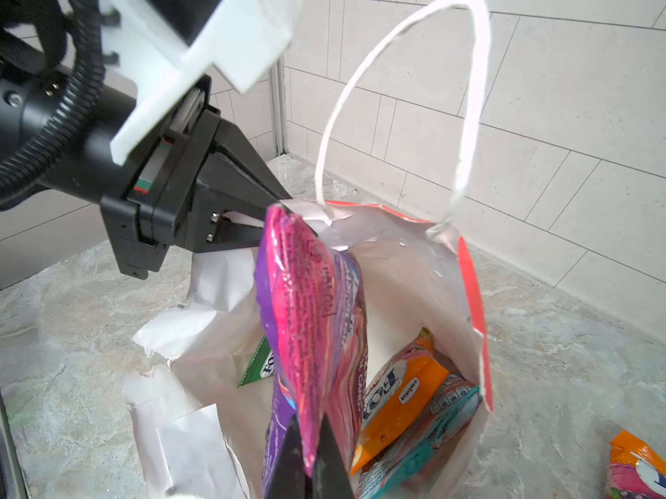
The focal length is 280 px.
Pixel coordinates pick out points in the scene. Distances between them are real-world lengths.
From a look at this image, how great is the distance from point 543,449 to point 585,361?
16.0cm

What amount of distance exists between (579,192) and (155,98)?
1.882 feet

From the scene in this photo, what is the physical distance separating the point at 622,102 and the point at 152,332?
58.3cm

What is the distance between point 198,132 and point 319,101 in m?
0.639

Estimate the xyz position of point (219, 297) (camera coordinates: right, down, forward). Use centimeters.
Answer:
(-7.8, 3.2, 18.5)

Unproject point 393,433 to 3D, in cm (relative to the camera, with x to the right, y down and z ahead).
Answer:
(4.7, 13.6, 21.7)

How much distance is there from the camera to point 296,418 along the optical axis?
71mm

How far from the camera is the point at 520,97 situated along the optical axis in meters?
0.467

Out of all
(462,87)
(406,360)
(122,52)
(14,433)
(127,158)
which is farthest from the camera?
(462,87)

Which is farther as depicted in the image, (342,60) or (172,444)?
(342,60)

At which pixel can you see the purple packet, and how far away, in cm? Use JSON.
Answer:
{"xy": [313, 319], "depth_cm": 7.4}

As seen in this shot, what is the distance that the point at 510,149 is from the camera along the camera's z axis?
0.504 m

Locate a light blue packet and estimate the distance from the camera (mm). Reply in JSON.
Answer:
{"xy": [438, 427], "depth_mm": 213}

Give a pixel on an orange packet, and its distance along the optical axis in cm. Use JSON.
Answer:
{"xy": [398, 389], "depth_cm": 22.5}

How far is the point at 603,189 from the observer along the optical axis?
450mm

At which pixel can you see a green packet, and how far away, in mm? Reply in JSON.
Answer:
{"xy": [261, 366], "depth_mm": 264}

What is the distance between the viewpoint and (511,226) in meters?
0.553

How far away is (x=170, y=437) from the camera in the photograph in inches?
6.66

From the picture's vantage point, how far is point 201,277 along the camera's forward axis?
0.176 metres

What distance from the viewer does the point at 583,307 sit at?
502 mm

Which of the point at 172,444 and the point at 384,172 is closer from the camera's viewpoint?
the point at 172,444

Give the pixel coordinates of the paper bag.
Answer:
[473, 302]
